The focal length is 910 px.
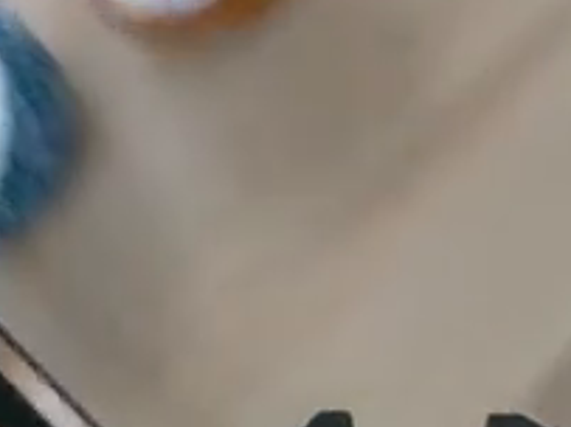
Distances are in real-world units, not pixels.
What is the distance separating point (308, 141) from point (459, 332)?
6.0cm

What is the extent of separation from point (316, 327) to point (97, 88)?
0.287ft

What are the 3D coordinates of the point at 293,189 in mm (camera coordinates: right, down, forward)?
(2, -5, 229)

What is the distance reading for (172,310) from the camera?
0.236 meters

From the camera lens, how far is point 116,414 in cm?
23.8

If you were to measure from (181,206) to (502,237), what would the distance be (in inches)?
3.23

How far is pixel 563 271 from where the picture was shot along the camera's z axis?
0.677 feet

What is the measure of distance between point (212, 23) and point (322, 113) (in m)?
0.035

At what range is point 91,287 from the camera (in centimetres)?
24.4

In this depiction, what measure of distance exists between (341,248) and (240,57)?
56 millimetres

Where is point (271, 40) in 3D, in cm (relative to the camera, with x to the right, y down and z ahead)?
(-0.3, -4.3, 23.6)

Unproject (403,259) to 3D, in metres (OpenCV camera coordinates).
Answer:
(0.029, 0.011, 0.219)

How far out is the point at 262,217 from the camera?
23.1 centimetres

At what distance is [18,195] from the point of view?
220 millimetres

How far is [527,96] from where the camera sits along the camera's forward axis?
214 millimetres

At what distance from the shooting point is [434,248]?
0.216m

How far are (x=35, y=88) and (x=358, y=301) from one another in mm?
91

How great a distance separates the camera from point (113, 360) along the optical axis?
24.0 cm

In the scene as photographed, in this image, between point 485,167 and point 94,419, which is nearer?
point 485,167
